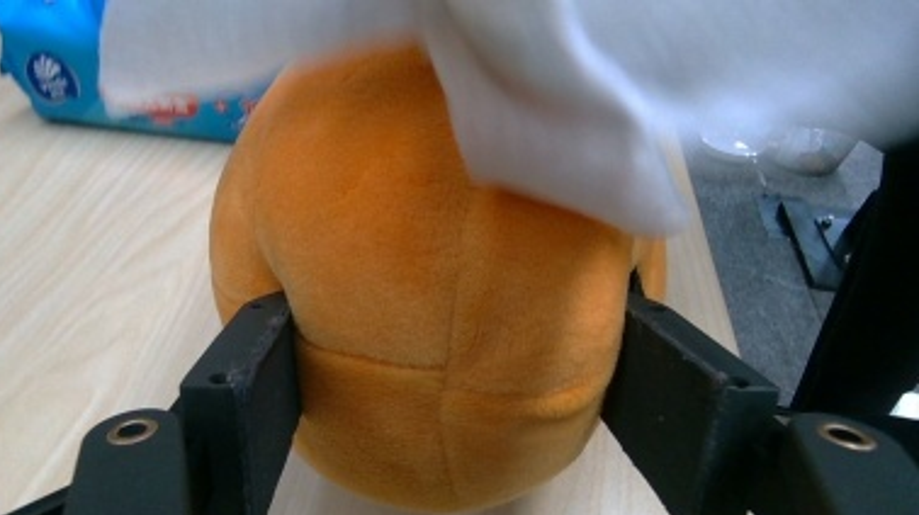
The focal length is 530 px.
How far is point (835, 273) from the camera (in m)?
1.105
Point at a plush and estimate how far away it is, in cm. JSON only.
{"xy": [455, 283], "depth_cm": 7.8}
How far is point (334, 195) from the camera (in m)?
0.080
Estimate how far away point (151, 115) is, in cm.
29.9
